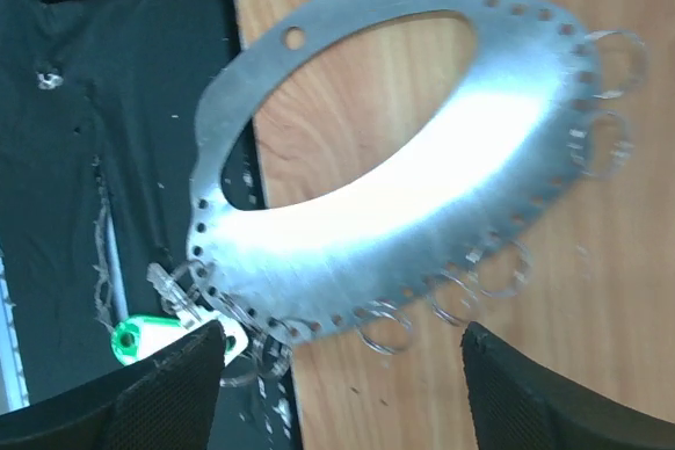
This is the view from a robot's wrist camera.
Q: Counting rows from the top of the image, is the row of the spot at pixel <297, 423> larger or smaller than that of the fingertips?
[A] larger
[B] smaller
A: A
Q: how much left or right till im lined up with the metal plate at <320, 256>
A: left by 1.1 centimetres
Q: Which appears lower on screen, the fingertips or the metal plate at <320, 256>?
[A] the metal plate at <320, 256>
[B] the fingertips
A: B
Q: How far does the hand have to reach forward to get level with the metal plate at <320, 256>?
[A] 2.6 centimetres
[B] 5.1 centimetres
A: B
